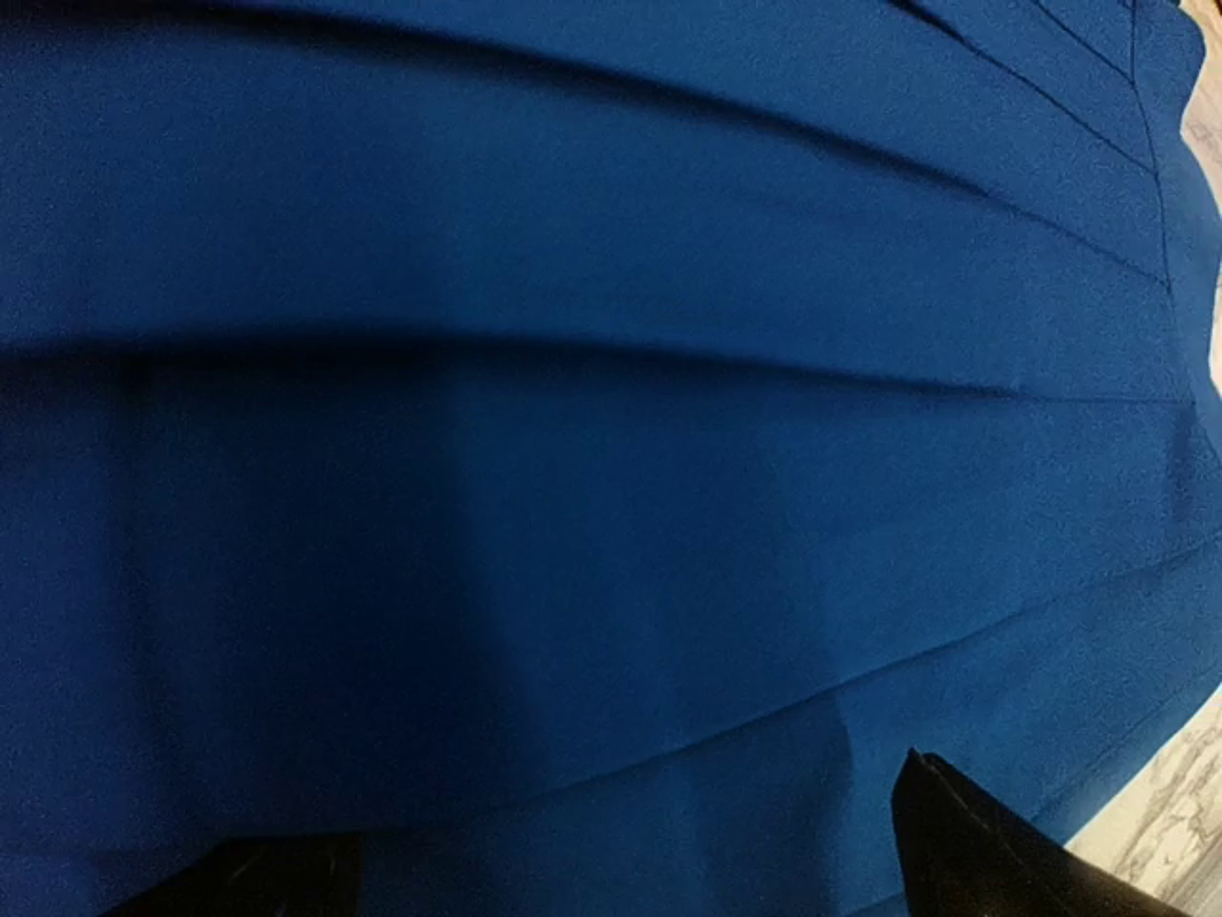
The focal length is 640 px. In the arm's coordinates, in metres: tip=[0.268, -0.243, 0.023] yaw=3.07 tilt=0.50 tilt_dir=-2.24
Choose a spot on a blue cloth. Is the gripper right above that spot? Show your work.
Blue cloth: pixel (611, 383)
Spot straight below the gripper: (629, 806)
Gap right in the picture ≈ -0.002 m
Gap up in the picture ≈ 0.066 m
Picture right, in the arm's axes = (cos(yaw), sin(yaw)) = (cos(3.07), sin(3.07)) = (-0.997, 0.072)
Picture up, in the arm's axes = (-sin(yaw), cos(yaw)) = (-0.072, -0.997)
Move = gap right × picture right + gap up × picture up = -0.002 × (-0.997, 0.072) + 0.066 × (-0.072, -0.997) = (-0.003, -0.066) m
Target = tip + move = (0.268, -0.243) + (-0.003, -0.066) = (0.265, -0.309) m
Length of the move = √((-0.003)² + (-0.066)²) = 0.066 m
Lined up (within 0.02 m)? 0.066 ≥ 0.02, so no
